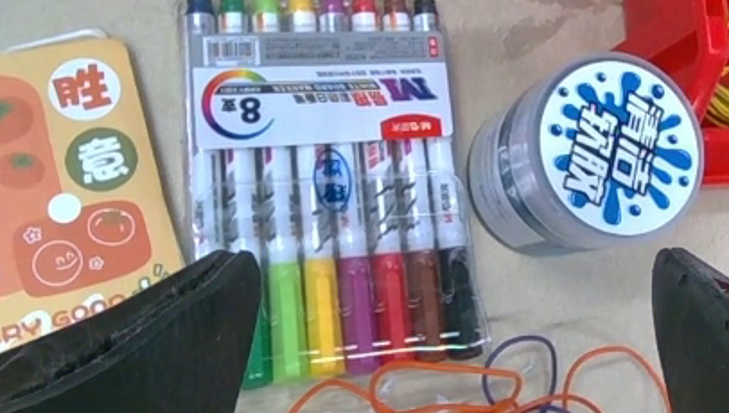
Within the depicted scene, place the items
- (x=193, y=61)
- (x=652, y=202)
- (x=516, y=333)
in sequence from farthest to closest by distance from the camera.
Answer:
(x=516, y=333)
(x=193, y=61)
(x=652, y=202)

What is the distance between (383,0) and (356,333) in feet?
0.42

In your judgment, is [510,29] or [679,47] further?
[510,29]

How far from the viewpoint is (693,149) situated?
0.25 m

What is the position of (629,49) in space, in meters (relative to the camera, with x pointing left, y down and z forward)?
(-0.108, -0.064, 0.301)

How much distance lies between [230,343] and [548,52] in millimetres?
223

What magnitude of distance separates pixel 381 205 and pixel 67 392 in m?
0.20

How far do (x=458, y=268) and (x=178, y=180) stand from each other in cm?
10.5

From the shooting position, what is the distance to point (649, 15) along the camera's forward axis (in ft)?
0.97

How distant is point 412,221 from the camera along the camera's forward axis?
0.945ft

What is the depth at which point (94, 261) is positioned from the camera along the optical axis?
271 mm

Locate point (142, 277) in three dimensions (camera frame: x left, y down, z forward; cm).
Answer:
(7.2, 2.3, 27.3)

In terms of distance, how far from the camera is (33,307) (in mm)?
266

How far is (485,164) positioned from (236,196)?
89mm

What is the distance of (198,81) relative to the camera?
28.0 cm

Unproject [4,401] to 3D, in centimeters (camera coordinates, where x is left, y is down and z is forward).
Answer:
(3.5, 1.9, 8.4)

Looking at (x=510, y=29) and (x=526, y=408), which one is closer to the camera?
(x=526, y=408)

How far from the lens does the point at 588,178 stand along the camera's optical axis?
23.9 cm

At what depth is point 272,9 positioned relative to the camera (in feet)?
0.96

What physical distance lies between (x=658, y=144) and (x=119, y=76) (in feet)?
0.61

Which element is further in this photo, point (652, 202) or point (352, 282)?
point (352, 282)

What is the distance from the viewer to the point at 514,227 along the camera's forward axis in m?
0.28

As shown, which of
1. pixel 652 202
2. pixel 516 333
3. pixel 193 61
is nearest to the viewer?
pixel 652 202
